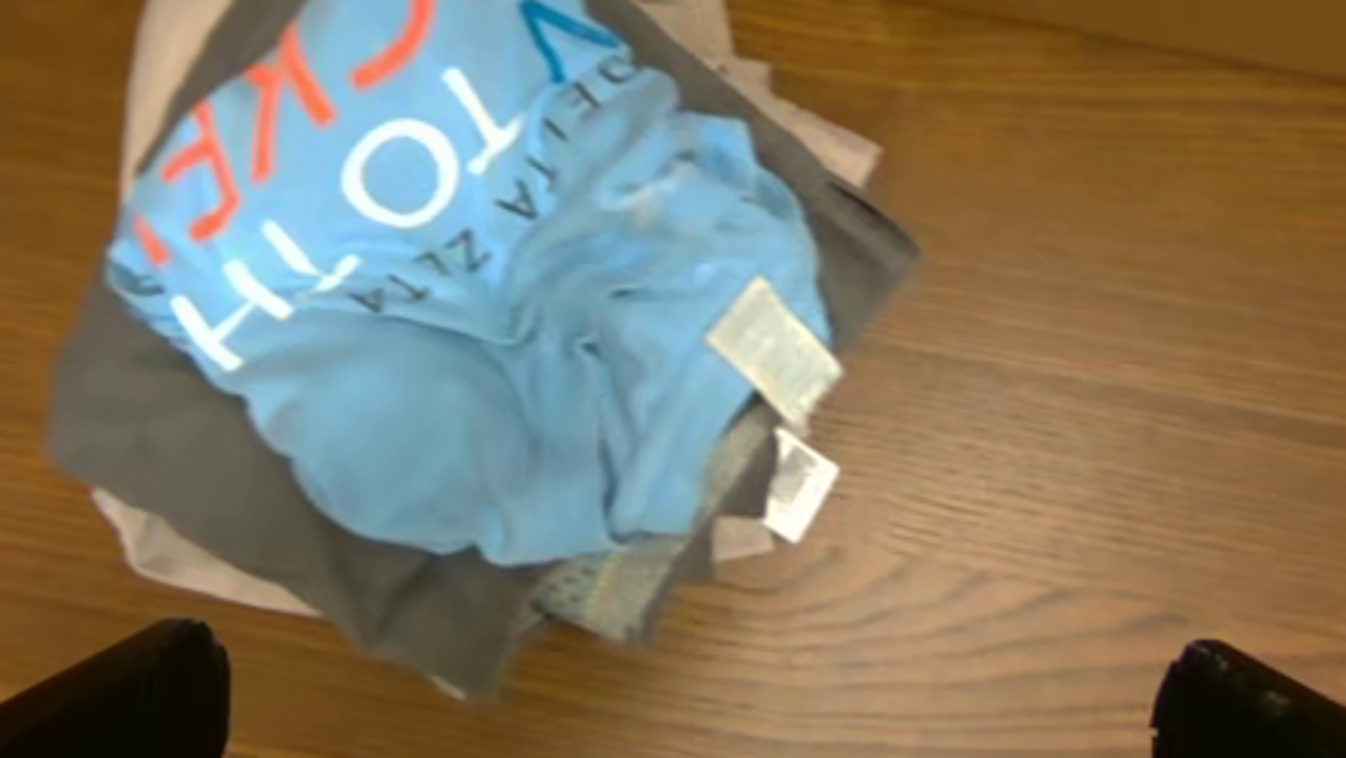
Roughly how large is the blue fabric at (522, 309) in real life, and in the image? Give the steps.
True size ≈ 19.8 cm
Edges: (251, 71), (702, 467)
Size in pixels = √((702 - 251)² + (467 - 71)²) = 600 px
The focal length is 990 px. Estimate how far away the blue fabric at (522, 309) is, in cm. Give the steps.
Depth = focal length × true size / size in pixels = 990 × 19.8 / 600 = 32.7 cm
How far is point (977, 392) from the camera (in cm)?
42.9
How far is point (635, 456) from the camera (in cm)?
30.7
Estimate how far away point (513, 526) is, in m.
0.309
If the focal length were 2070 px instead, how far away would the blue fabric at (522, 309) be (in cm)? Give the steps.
Depth = focal length × true size / size in pixels = 2070 × 19.8 / 600 = 68.3 cm
